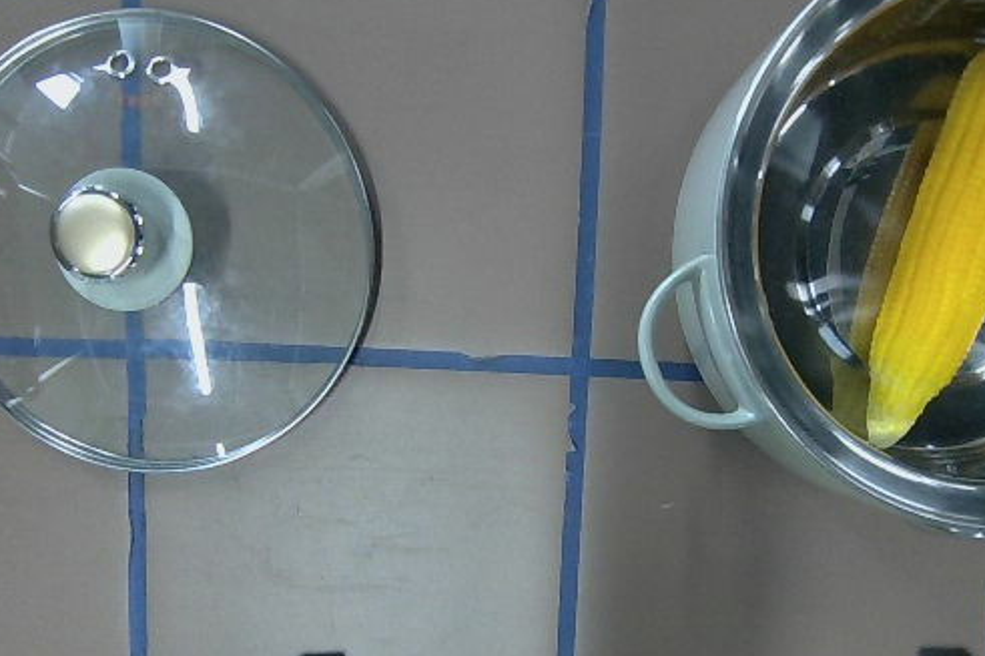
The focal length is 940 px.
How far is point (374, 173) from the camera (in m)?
0.492
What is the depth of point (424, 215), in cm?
49.4
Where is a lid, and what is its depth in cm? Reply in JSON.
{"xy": [155, 241], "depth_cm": 45.1}
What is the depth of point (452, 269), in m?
0.498
